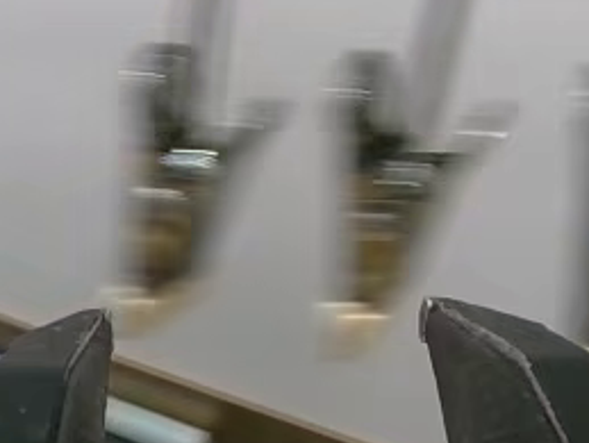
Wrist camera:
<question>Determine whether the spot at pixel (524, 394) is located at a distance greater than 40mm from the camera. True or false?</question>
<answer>true</answer>
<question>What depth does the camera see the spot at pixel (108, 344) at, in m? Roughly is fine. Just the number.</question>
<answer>0.10</answer>
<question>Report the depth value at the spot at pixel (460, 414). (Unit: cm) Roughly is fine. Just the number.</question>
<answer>10</answer>
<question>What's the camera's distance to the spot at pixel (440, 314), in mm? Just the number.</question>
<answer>105</answer>
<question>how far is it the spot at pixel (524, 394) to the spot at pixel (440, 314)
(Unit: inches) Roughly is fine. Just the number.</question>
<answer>1</answer>
